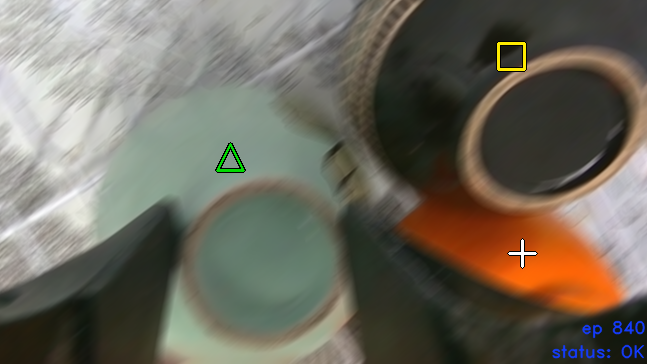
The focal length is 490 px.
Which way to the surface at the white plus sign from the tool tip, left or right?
right
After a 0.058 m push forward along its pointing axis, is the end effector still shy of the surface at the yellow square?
no
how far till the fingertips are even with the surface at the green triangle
0.016 m
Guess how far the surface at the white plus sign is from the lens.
0.184 m
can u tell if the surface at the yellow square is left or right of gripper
right
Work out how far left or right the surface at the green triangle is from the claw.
left 0.009 m
